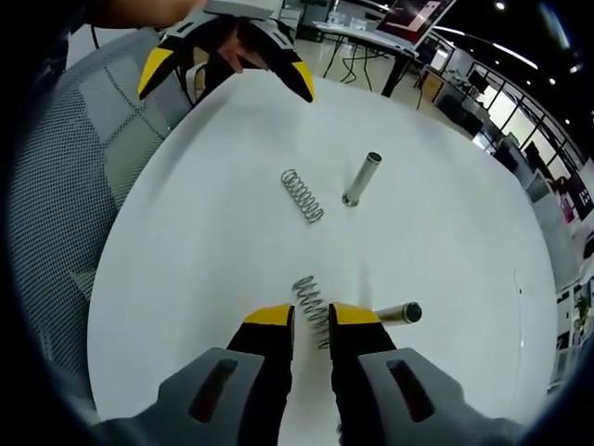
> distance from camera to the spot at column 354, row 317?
around 0.087 m
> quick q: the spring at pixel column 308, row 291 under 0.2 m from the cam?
yes
